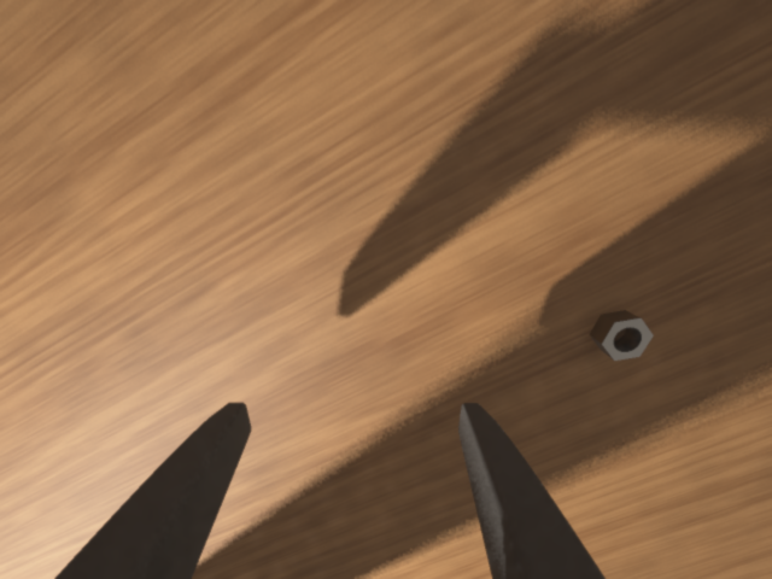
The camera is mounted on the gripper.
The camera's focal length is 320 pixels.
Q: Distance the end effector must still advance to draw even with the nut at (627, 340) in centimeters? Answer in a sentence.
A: The gripper's remaining advance to be level with the nut at (627, 340) is 2.7 centimeters.
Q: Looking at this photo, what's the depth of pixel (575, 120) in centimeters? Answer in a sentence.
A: In this image, the depth of pixel (575, 120) is roughly 12.6 centimeters.
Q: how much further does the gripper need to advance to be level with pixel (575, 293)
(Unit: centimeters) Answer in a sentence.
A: To be level with pixel (575, 293), the gripper must still advance 3.5 centimeters.
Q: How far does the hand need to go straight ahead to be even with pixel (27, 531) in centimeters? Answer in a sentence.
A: For the fingertips to be even with pixel (27, 531), the arm must advance 2.0 centimeters.
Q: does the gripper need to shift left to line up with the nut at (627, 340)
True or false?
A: False.
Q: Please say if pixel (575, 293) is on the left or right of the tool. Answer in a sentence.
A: To bring the tool in line with pixel (575, 293), nudge it right.
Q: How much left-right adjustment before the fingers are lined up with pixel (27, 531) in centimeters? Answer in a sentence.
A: With respect to the gripper tips, the lateral displacement of pixel (27, 531) is 21.1 centimeters left.
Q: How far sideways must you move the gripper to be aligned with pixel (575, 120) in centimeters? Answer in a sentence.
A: For the fingers to line up with pixel (575, 120), the hand should shift 8.8 centimeters right.
